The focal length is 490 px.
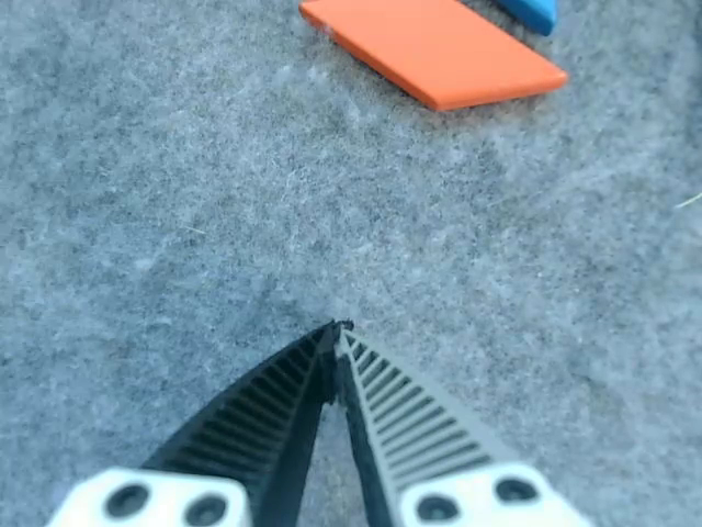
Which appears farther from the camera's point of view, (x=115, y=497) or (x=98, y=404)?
(x=98, y=404)

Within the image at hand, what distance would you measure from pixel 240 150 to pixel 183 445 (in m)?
0.088

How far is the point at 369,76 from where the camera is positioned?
0.469ft

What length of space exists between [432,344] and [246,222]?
0.207 ft

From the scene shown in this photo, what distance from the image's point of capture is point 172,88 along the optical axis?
0.149 metres

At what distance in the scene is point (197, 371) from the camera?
141 millimetres

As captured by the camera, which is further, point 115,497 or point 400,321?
point 400,321

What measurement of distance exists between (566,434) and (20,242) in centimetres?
16.5

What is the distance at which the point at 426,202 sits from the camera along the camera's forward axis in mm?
139

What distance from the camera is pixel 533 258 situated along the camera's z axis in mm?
134

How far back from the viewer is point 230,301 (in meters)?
0.142

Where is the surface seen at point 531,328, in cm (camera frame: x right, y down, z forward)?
(4.8, 1.7, 13.3)

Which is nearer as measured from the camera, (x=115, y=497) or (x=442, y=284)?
(x=115, y=497)

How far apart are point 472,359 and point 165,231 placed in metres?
0.095

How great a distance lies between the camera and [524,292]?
134 millimetres

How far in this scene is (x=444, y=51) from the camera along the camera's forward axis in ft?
0.434

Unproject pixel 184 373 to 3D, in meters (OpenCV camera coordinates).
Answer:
(-0.047, 0.031, 0.142)

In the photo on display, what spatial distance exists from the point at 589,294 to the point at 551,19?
2.89 inches

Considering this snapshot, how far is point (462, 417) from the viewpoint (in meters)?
0.089

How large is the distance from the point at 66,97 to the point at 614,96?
0.160 metres

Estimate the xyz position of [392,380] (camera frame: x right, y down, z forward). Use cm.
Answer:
(0.9, 2.4, 10.3)
